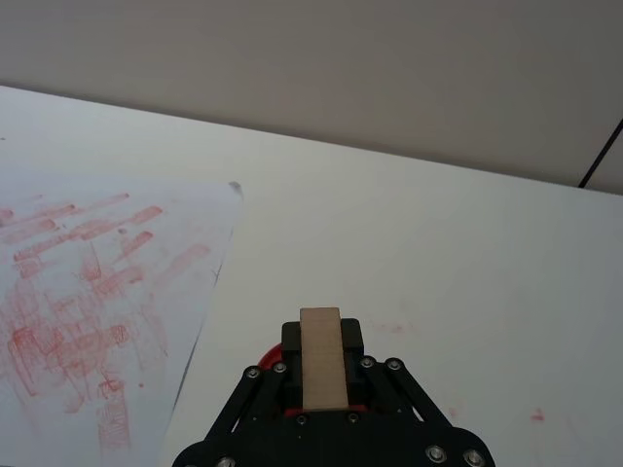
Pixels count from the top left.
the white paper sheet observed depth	0.239 m
